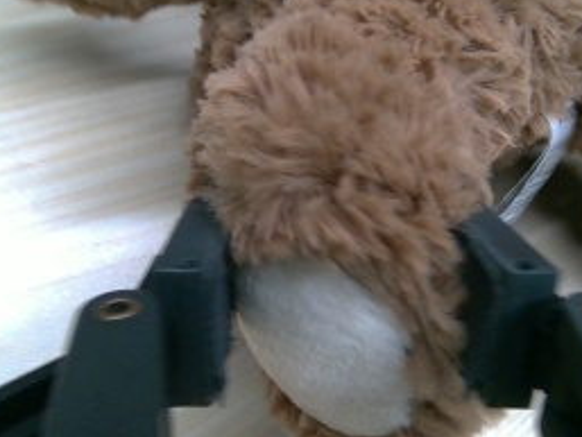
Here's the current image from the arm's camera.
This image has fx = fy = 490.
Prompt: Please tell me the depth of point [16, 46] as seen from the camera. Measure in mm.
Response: 189 mm

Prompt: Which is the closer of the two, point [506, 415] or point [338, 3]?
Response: Point [338, 3]

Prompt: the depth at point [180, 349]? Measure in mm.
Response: 77 mm

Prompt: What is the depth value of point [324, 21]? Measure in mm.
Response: 90 mm

